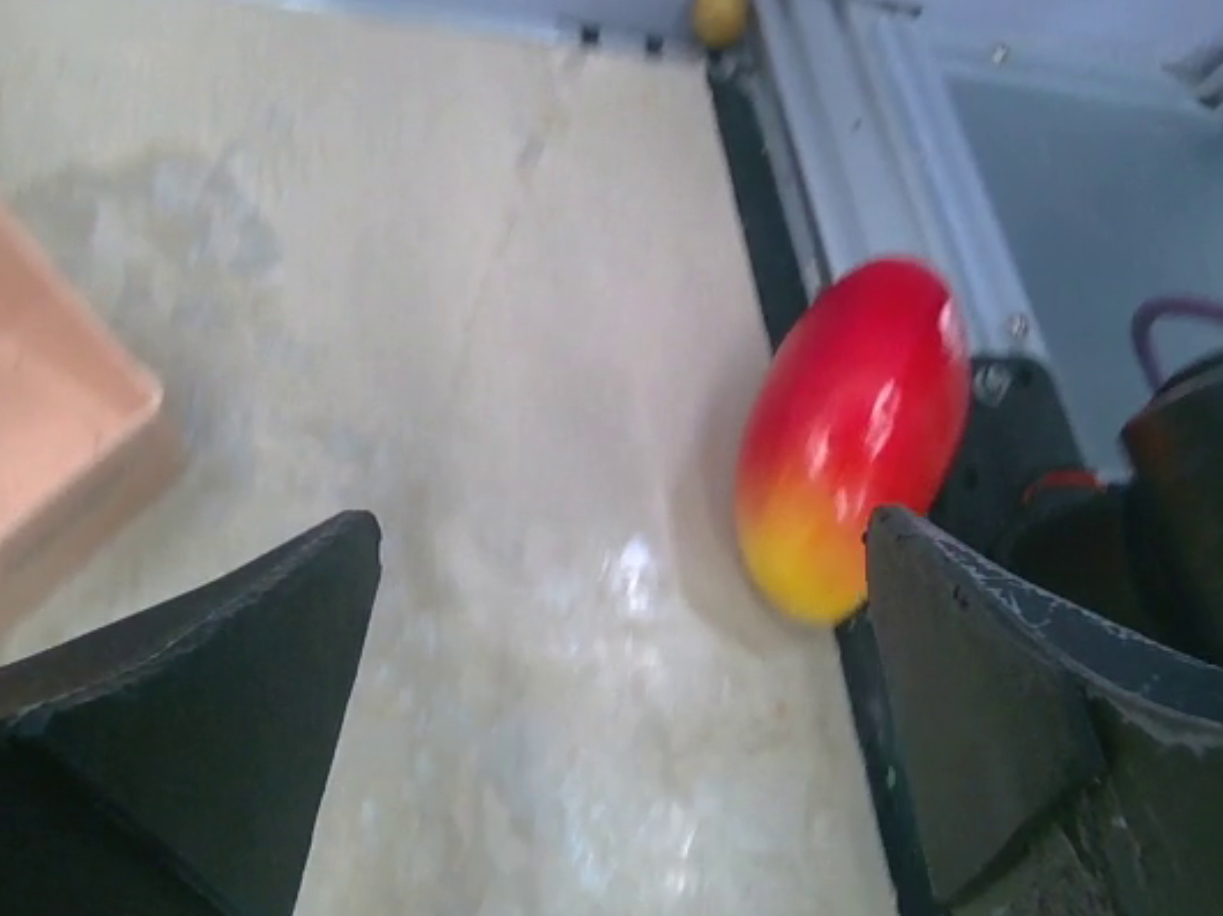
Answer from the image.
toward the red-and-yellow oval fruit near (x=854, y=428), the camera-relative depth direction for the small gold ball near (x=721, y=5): closer
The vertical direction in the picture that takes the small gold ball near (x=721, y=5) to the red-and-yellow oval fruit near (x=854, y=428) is down.
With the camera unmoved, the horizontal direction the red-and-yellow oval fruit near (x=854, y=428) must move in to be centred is left.
